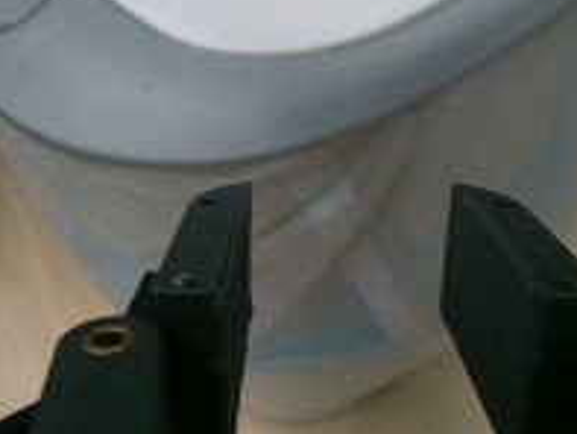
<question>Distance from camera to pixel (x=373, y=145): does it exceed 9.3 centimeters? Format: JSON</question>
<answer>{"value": true}</answer>
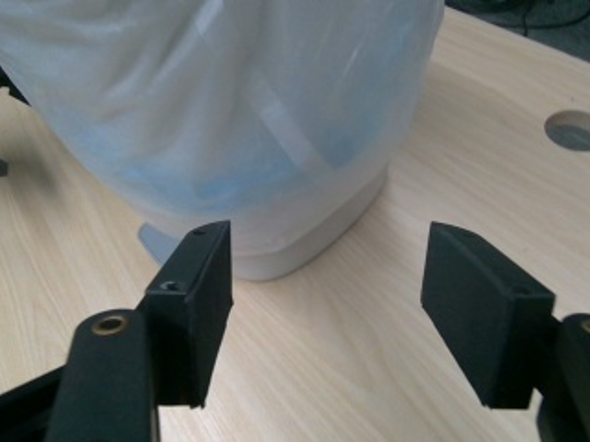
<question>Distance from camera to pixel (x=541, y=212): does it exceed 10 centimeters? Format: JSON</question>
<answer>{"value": true}</answer>
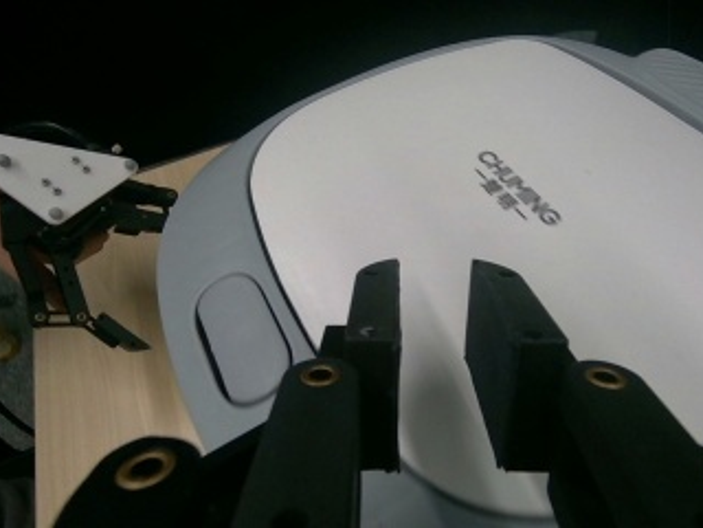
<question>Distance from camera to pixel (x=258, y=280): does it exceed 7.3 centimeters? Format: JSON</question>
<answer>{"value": true}</answer>
